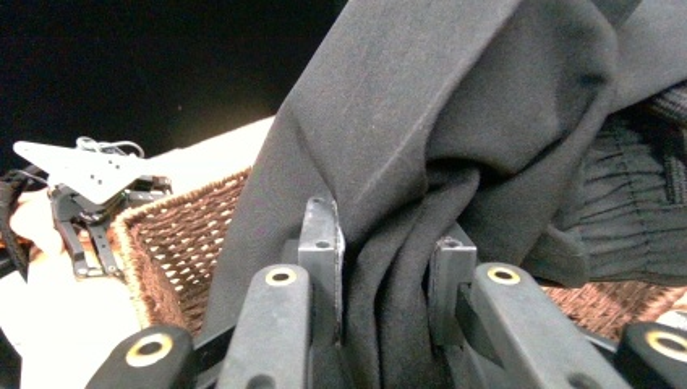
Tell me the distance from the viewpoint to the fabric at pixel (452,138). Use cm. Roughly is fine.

9 centimeters

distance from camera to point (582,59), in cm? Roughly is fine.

10 centimeters

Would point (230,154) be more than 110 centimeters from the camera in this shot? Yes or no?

no

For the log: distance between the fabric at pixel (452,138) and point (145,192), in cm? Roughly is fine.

37 centimeters

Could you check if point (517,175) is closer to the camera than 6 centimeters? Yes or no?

no

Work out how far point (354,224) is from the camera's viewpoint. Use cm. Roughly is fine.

9 centimeters

